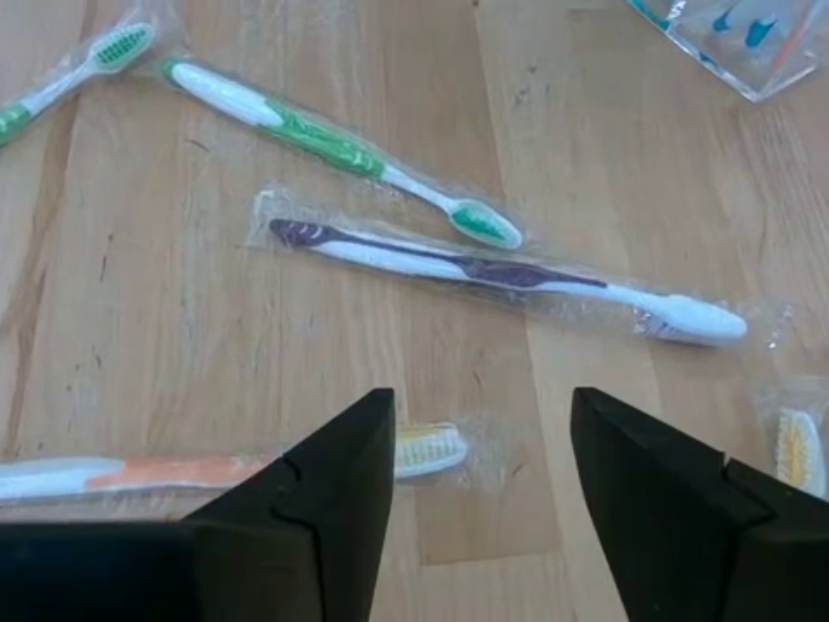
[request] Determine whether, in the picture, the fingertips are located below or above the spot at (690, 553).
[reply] The fingertips appear above the spot at (690, 553) in the picture.
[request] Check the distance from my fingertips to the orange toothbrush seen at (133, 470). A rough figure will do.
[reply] Straight-line range from the fingertips to the orange toothbrush seen at (133, 470): 14 centimetres.
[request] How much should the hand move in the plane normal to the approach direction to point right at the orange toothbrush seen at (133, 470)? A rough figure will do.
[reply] In the gripper's frame, pointing the fingers straight at the orange toothbrush seen at (133, 470) calls for a shift of 11 centimetres to the left and 6 centimetres down.
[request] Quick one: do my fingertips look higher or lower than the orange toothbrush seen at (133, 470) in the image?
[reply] In the image, the fingertips appear higher than the orange toothbrush seen at (133, 470).
